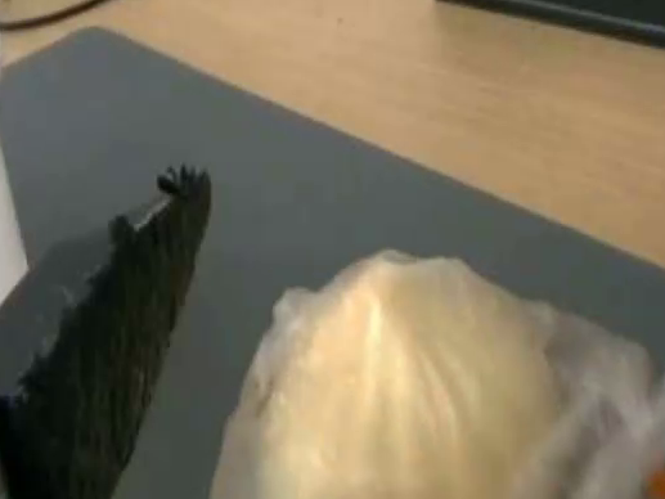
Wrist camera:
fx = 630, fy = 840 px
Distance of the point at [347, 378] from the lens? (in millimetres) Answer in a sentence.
The distance between the lens and the point at [347, 378] is 157 mm.
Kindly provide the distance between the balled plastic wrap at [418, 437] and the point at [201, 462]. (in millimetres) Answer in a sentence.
A straight line from the balled plastic wrap at [418, 437] to the point at [201, 462] would be 107 mm long.
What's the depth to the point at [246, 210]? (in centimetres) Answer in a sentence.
In camera coordinates, the point at [246, 210] has a depth of 31.6 cm.
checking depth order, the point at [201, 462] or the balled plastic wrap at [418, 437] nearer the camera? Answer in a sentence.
Between the point at [201, 462] and the balled plastic wrap at [418, 437], the lens is nearest to the balled plastic wrap at [418, 437].
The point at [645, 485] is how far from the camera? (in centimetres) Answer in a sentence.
The camera sees the point at [645, 485] at a depth of 15.9 cm.
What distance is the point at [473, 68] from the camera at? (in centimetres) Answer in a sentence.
From the lens, the point at [473, 68] is about 37.2 cm away.
